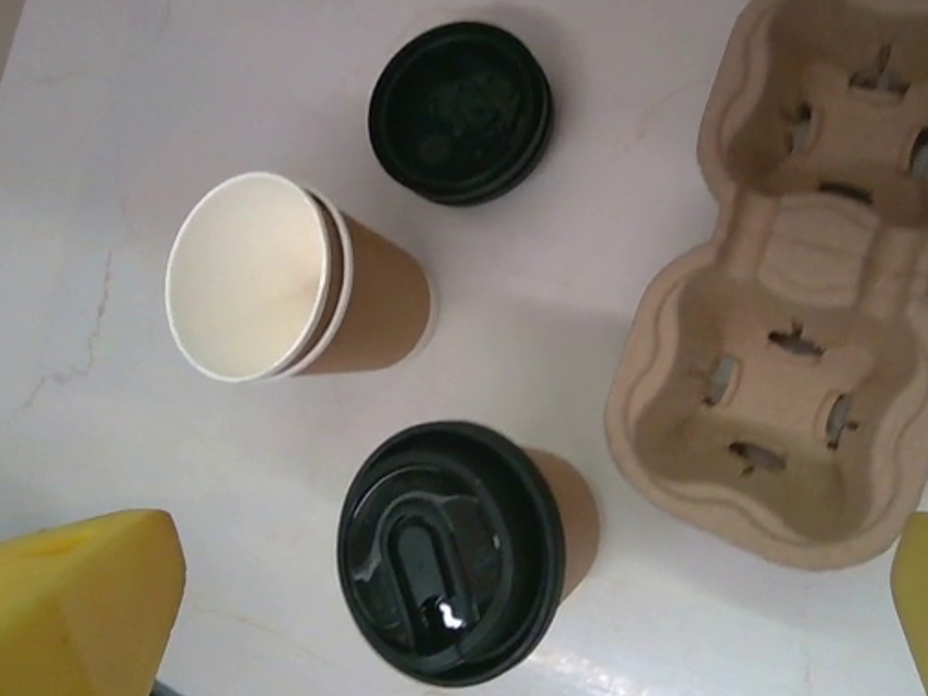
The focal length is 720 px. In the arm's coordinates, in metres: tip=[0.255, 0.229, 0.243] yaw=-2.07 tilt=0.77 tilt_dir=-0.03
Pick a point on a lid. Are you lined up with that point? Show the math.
Lid: pixel (451, 531)
Spot straight below the gripper: (737, 483)
Gap right in the picture ≈ -0.085 m
Gap up in the picture ≈ -0.016 m
Picture right, in the arm's axes = (cos(yaw), sin(yaw)) = (cos(-2.07), sin(-2.07)) = (-0.479, -0.878)
Picture up, in the arm's axes = (-sin(yaw), cos(yaw)) = (0.878, -0.479)
Move = gap right × picture right + gap up × picture up = -0.085 × (-0.479, -0.878) + (-0.016) × (0.878, -0.479) = (0.027, 0.082) m
Goal = tip + move = (0.255, 0.229) + (0.027, 0.082) = (0.282, 0.311) m
Distance to move = √(0.027² + 0.082²) = 0.086 m
Lined up (within 0.02 m)? 0.086 ≥ 0.02, so no
